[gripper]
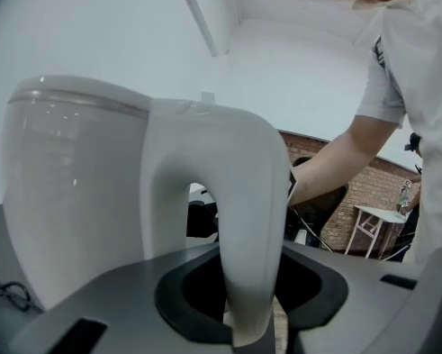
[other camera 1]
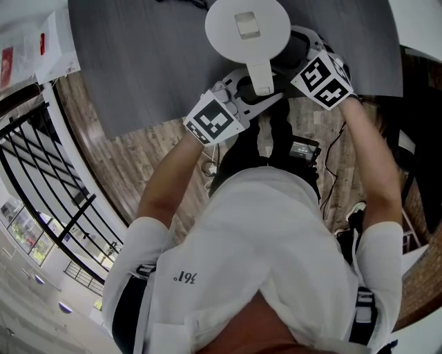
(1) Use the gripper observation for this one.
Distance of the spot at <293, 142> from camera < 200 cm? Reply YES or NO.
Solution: YES
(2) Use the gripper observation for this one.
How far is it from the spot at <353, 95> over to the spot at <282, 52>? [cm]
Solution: 97 cm
